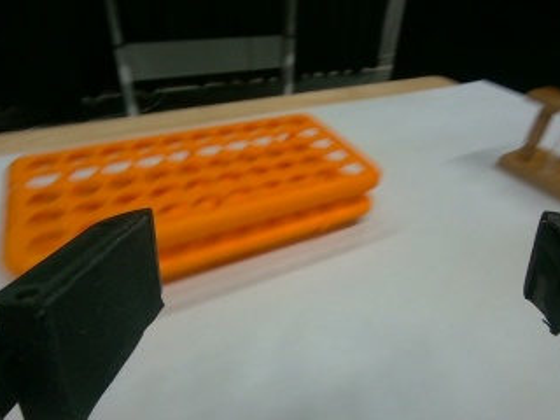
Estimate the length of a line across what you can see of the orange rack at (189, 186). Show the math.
Real size ≈ 24.1 cm
Edges: (1, 234), (378, 173)
Apparent size = sqrt((378 - 1)^2 + (234 - 173)^2) = 382 px
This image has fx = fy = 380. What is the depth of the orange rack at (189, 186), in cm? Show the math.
Depth = focal length * real size / apparent size = 380 * 24.1 / 382 = 24.0 cm
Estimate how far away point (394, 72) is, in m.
1.63
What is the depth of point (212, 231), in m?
0.24
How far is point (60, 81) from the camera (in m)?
1.43
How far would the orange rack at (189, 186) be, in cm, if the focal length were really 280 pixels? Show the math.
Depth = focal length * real size / apparent size = 280 * 24.1 / 382 = 17.7 cm
